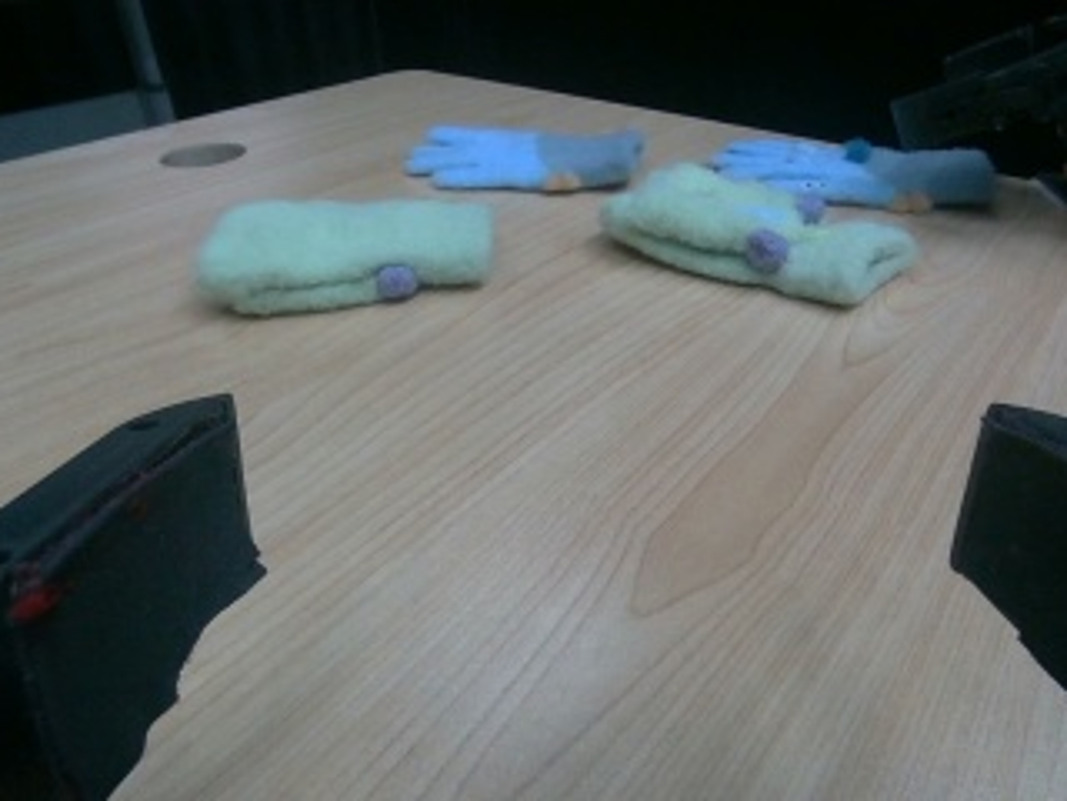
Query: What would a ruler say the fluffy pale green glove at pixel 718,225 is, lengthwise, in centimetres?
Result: Approximately 11.2 centimetres
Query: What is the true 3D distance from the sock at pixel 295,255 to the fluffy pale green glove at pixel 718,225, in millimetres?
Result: Approximately 162 millimetres
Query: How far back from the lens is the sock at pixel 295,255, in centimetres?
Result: Approximately 26.8 centimetres
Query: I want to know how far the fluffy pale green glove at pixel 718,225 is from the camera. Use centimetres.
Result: Approximately 28.3 centimetres
